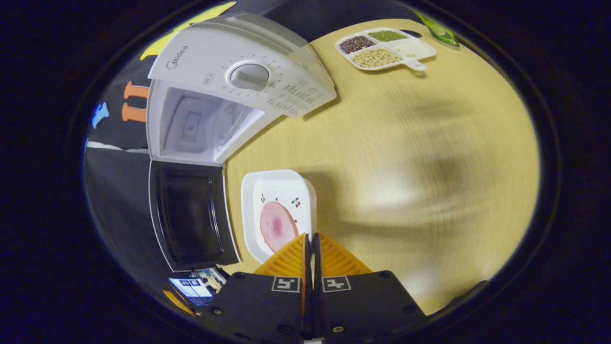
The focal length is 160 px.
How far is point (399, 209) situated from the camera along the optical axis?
0.492 feet

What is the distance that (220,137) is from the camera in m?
0.365

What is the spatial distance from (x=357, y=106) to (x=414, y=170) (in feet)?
0.402

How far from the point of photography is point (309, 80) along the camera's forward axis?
14.0cm

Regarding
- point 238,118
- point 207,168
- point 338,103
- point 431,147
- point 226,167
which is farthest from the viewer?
point 226,167

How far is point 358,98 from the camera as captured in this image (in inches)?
7.27

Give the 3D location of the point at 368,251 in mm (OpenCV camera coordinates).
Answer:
(80, 114, 167)

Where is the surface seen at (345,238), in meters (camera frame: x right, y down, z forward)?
(0.052, 0.099, 0.189)

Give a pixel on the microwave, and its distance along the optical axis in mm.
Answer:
(238, 71), 99 mm

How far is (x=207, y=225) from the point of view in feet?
1.103

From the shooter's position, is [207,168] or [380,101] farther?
[207,168]

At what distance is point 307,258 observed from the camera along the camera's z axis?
9.9 cm

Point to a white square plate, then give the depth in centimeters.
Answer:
(279, 190), 20.5 centimeters

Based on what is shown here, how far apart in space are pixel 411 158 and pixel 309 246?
0.492 feet

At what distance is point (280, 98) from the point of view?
0.163m

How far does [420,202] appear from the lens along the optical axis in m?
0.135

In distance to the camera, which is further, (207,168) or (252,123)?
(207,168)

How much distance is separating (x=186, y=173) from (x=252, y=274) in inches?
15.72

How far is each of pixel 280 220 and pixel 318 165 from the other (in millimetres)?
104
